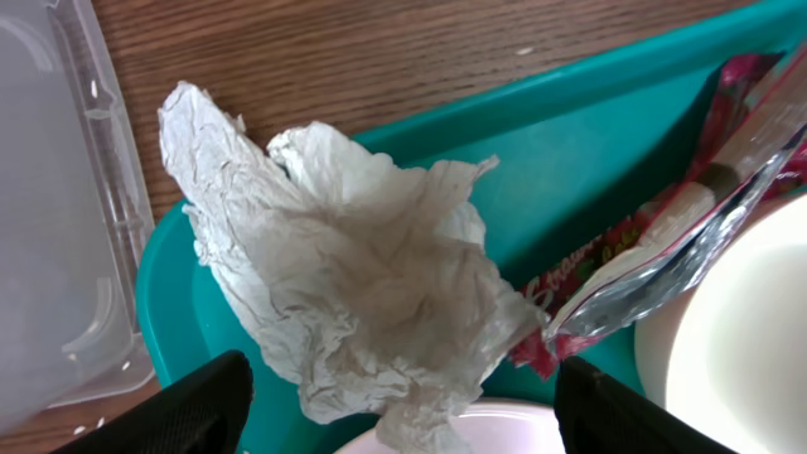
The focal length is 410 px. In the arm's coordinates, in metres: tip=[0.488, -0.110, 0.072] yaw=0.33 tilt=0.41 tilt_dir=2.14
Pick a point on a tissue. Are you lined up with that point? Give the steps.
Tissue: pixel (380, 310)
Where the gripper would land: (412, 329)
Offset right in the picture ≈ -0.011 m
Offset up in the picture ≈ 0.005 m
Picture right, in the arm's axes = (cos(yaw), sin(yaw)) = (cos(0.33), sin(0.33)) = (0.946, 0.324)
Picture up, in the arm's axes = (-sin(yaw), cos(yaw)) = (-0.324, 0.946)
Move = offset right · picture right + offset up · picture up = -0.011 · (0.946, 0.324) + 0.005 · (-0.324, 0.946) = (-0.012, 0.001) m
New position = tip + move = (0.488, -0.110) + (-0.012, 0.001) = (0.476, -0.109) m
Distance to move = √((-0.012)² + 0.001²) = 0.012 m
Lined up (within 0.02 m)? 0.012 < 0.02, so yes
